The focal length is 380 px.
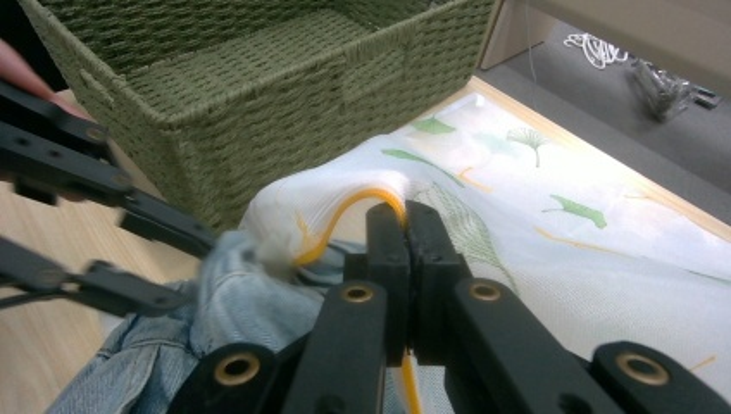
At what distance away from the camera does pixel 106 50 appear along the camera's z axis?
15.35 inches

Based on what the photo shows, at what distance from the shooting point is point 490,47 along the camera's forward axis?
1663 mm

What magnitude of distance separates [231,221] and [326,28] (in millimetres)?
355

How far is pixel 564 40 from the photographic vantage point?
203.8cm

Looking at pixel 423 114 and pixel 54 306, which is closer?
pixel 54 306

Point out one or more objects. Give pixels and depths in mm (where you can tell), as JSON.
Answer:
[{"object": "bag", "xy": [537, 226], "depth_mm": 339}, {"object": "denim", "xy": [233, 285]}]

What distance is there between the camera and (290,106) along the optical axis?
10.86 inches

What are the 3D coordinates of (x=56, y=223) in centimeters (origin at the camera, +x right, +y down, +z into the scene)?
(-24.8, 1.3, 29.9)

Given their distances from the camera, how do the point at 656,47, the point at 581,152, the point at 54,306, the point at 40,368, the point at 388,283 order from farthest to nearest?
the point at 656,47 > the point at 581,152 > the point at 54,306 > the point at 40,368 > the point at 388,283

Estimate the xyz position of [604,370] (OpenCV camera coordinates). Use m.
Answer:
(0.035, 0.024, 0.055)

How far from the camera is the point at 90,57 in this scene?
0.247 meters

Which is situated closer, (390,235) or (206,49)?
(390,235)

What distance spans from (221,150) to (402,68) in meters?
0.191

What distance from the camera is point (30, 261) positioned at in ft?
0.429

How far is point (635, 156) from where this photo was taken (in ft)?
4.921

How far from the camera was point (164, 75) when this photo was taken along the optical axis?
42.8cm

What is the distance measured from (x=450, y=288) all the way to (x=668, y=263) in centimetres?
35.8

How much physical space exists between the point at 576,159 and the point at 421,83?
19.1 centimetres
